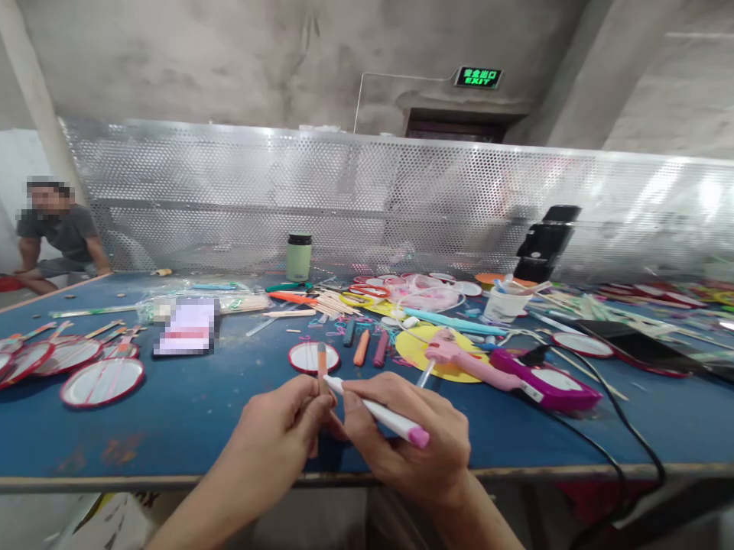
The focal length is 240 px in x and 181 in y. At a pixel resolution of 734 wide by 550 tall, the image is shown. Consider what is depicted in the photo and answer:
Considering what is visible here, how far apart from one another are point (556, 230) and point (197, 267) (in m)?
1.087

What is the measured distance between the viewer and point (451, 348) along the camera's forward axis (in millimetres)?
385

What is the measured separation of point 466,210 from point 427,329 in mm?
596

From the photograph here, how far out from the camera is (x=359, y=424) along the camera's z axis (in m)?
0.166

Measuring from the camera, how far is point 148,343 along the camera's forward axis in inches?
11.55

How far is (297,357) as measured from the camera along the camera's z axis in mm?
325

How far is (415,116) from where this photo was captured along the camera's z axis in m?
2.165

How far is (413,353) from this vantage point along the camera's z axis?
0.394m

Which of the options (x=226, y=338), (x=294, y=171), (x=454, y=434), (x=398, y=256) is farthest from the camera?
(x=398, y=256)

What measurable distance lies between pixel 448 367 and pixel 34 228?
8.539ft

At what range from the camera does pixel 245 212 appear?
0.638m

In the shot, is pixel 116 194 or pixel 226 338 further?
pixel 116 194

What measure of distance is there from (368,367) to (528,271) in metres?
0.725

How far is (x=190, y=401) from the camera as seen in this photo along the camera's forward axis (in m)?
0.226

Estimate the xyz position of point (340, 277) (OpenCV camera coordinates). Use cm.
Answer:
(-9.1, 1.1, 77.4)

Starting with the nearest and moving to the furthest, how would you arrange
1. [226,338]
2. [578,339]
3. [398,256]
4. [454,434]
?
1. [454,434]
2. [226,338]
3. [578,339]
4. [398,256]

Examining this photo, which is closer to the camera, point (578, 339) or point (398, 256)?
point (578, 339)

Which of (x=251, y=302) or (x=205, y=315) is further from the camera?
(x=251, y=302)

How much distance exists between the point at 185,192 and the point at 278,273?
0.387 m

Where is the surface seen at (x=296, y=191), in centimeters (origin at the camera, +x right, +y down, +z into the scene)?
(-20.4, -31.9, 65.9)

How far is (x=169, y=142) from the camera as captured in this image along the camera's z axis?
1.536 ft

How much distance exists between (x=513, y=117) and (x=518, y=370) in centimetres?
280.2

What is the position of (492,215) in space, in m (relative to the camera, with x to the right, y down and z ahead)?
(0.383, -0.254, 0.885)
